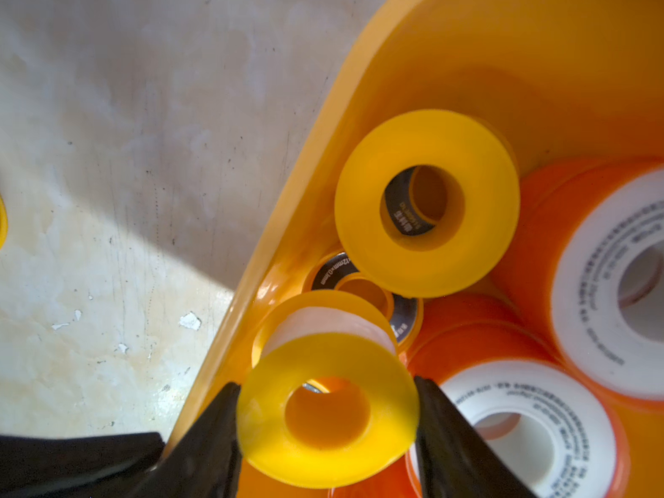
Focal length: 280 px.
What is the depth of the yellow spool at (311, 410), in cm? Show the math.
Actual span ≈ 5.7 cm
Endpoints: (236, 410), (418, 410)
Span in pixels = 418 - 236 = 182 px
Depth = focal length * actual span / span in pixels = 280 * 5.7 / 182 = 8.8 cm
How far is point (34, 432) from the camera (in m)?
0.214
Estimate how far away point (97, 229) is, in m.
0.168
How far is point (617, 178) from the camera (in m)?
0.083
